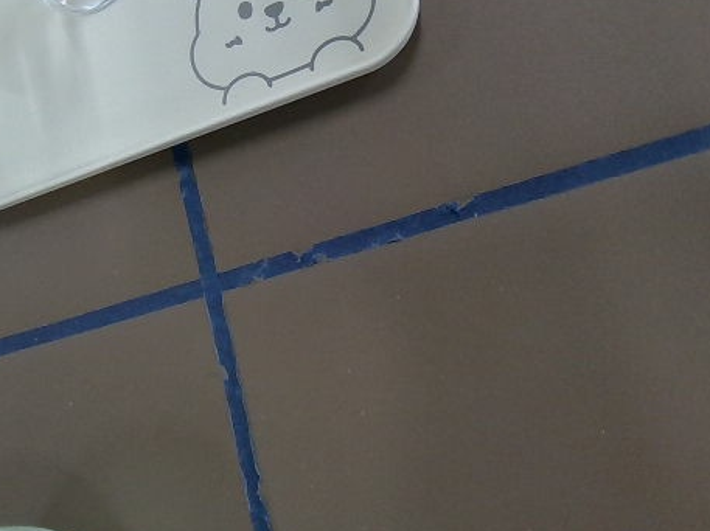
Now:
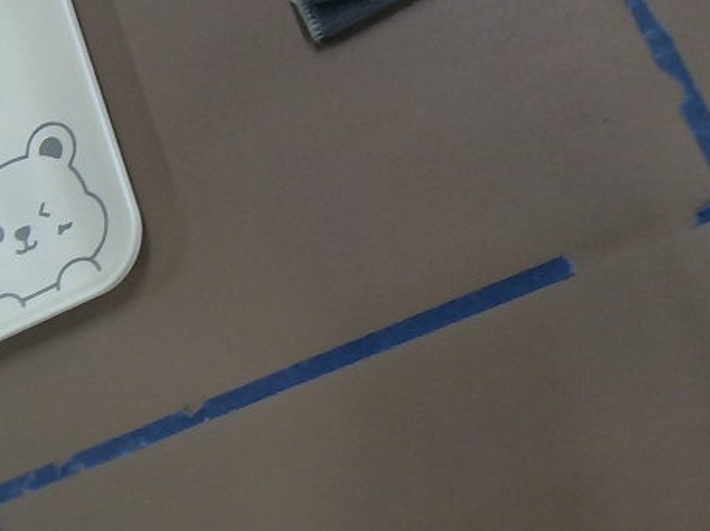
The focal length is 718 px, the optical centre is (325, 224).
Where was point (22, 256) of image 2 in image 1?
[272, 34]
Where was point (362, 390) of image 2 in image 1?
[672, 191]
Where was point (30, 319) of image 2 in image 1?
[277, 98]
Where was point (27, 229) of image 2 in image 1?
[279, 5]
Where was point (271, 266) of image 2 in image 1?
[569, 52]
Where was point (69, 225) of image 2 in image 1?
[329, 2]
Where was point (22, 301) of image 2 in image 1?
[269, 81]
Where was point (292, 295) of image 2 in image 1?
[593, 85]
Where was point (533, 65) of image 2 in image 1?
out of view
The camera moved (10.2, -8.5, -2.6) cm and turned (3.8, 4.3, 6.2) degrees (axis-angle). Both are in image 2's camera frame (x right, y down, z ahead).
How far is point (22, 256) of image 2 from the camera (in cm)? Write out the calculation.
Same point in image 1: (272, 34)
Lens distortion: small
With the camera's turn undone = (272, 34) rotated by (-3.8, -4.3, -6.2) degrees = (201, 92)
Parallax in x = 201 - 22 = 179 px
Pixels from centre = 201 - 325 = -124 px
Depth = (focal length × move right - pixels from centre × move ahead) / parallax = (718 × 10.2 - (-124) × (-2.6)) / 179 = (7323.6 - 322.4) / 179 = 7001.2 / 179 = 39.1 cm
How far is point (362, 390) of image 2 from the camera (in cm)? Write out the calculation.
Same point in image 1: (672, 191)
Lens distortion: small
With the camera's turn undone = (672, 191) rotated by (-3.8, -4.3, -6.2) degrees = (604, 206)
Parallax in x = 604 - 362 = 242 px
Pixels from centre = 604 - 325 = 279 px
Depth = (focal length × move right - pixels from centre × move ahead) / parallax = (718 × 10.2 - 279 × (-2.6)) / 242 = (7323.6 - (-725.4)) / 242 = 8049 / 242 = 33.3 cm
